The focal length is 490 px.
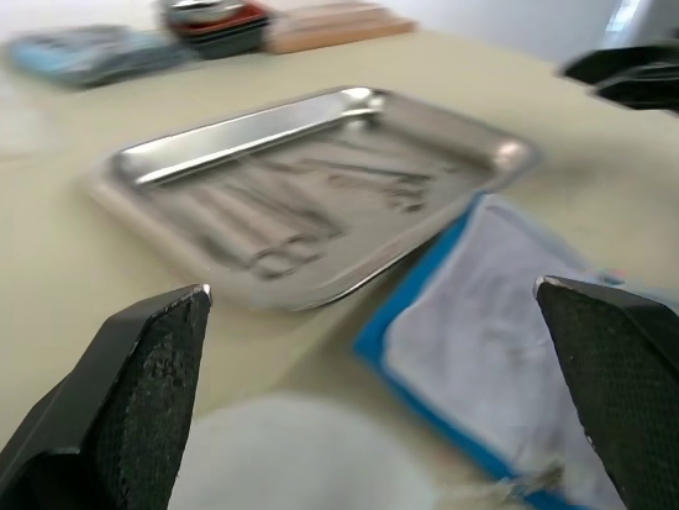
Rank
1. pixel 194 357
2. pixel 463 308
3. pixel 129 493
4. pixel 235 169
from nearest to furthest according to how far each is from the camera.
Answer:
pixel 129 493 < pixel 194 357 < pixel 463 308 < pixel 235 169

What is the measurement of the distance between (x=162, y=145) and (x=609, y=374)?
32.1 centimetres

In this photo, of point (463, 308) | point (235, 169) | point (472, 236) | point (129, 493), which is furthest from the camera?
point (235, 169)

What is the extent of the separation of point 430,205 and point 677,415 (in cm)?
28.5

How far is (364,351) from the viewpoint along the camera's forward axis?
0.200m

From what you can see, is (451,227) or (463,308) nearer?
(463,308)

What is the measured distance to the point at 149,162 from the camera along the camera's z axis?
33.2 cm

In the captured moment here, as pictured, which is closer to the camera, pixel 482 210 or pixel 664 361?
pixel 664 361

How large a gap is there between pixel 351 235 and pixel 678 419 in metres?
0.246

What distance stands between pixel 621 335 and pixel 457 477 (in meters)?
0.119

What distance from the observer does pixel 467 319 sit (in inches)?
9.02

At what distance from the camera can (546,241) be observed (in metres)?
0.298

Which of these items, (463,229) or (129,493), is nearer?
(129,493)

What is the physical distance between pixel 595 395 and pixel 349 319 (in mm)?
155

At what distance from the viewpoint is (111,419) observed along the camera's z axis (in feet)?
0.195

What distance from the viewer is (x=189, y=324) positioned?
89 millimetres

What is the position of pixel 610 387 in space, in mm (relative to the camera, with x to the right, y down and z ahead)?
(43, 21, 78)

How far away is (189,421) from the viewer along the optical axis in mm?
86

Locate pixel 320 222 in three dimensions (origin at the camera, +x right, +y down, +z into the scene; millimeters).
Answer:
(-12, -21, 314)

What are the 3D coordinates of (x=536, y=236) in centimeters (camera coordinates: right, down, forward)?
(12.0, -1.1, 29.9)

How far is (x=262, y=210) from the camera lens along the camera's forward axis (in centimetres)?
32.2

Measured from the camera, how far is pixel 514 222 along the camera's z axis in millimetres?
303

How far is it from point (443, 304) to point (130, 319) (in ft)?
0.579
